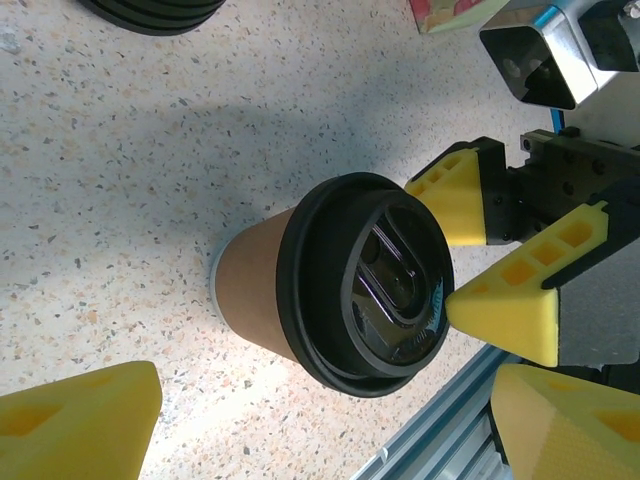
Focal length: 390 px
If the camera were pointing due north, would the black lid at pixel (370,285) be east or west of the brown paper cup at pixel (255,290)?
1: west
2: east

2

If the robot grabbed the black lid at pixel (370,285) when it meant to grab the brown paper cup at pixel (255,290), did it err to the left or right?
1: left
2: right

2

